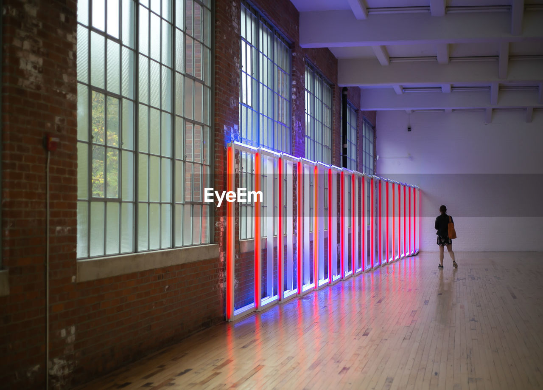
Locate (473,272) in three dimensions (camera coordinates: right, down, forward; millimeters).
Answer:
(4615, 1777, 13031)

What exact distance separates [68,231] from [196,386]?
153cm

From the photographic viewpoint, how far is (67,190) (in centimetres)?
420

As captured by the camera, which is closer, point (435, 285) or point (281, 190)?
point (281, 190)

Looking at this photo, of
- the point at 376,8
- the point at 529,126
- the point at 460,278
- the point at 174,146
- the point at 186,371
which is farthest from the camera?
the point at 529,126

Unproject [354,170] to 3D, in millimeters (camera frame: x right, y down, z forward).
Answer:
(1855, -536, 12766)

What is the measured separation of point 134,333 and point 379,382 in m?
2.18

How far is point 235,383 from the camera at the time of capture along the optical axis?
451 centimetres

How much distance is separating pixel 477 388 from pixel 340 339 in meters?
1.97

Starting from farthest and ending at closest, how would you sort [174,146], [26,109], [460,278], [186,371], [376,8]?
[460,278], [376,8], [174,146], [186,371], [26,109]

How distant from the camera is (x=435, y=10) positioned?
9.58 m

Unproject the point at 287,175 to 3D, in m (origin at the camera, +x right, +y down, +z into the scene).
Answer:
(0.25, -0.30, 9.02)

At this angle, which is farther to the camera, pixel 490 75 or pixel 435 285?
pixel 490 75

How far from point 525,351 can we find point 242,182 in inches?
162

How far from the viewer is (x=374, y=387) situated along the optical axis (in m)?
4.44

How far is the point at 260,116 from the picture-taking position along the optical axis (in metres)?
8.80

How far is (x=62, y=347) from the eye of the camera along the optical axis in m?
4.14

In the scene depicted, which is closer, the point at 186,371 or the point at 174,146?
the point at 186,371

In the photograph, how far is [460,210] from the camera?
19625mm

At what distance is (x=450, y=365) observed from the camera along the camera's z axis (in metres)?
5.10

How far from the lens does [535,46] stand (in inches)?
474

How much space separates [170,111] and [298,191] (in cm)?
380

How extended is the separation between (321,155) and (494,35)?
4470 millimetres
